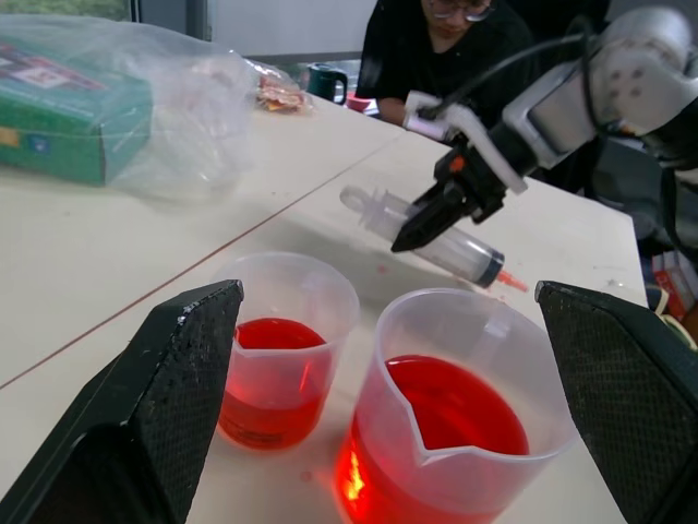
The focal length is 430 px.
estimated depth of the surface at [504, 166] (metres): 0.317
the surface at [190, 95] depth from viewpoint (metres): 0.473
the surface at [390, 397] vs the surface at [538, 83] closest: surface at [390, 397]
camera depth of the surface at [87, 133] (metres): 0.372
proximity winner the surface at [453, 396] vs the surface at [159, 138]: surface at [453, 396]
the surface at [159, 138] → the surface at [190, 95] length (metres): 0.064
